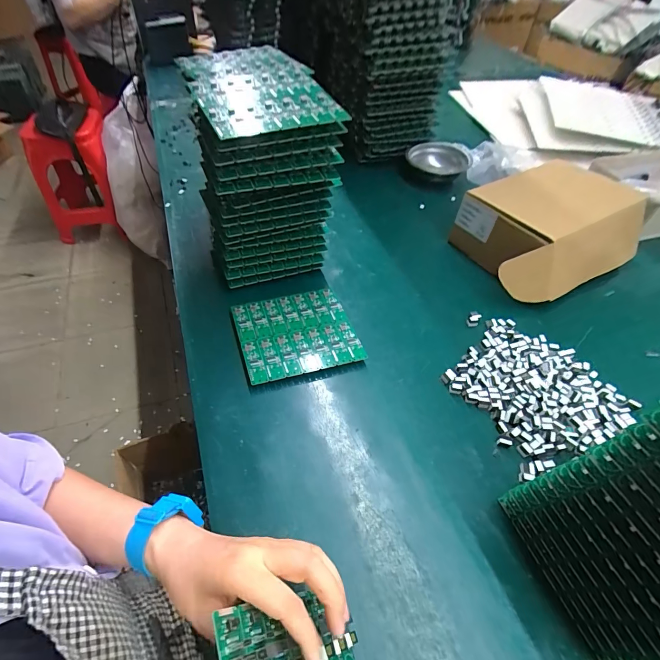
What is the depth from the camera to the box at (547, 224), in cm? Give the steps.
Opposite edges: (466, 256), (643, 194)
Real size parallel to the image plane ≈ 28.5 cm
Size in the image = √((643 - 466)² + (256 - 194)²) = 188 px
Focal length ≈ 360 px
Distance from the camera = focal length · real size / size in the image = 360 · 28.5 / 188 = 54.6 cm
